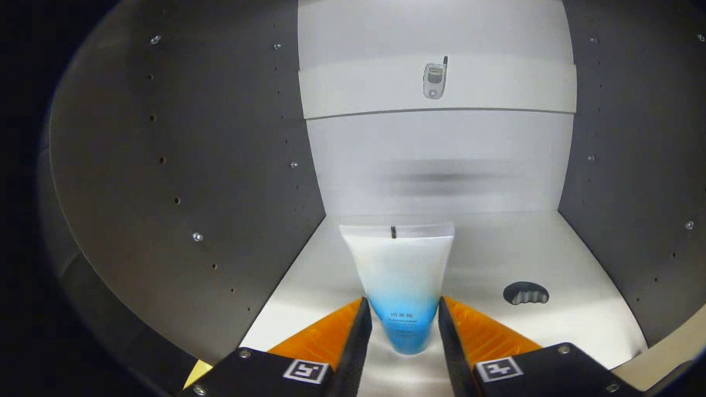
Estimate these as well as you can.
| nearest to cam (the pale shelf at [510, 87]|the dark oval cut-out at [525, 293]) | dark oval cut-out |
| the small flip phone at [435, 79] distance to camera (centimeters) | 24 |
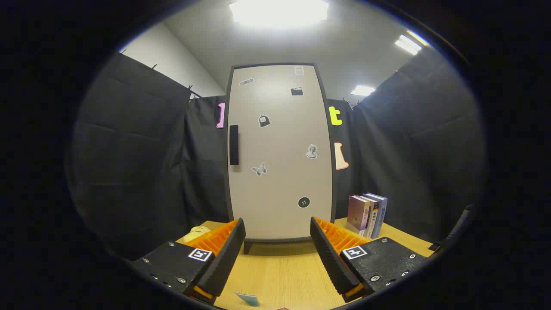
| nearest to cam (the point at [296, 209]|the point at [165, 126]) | point at [296, 209] |
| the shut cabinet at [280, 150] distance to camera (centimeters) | 43 |
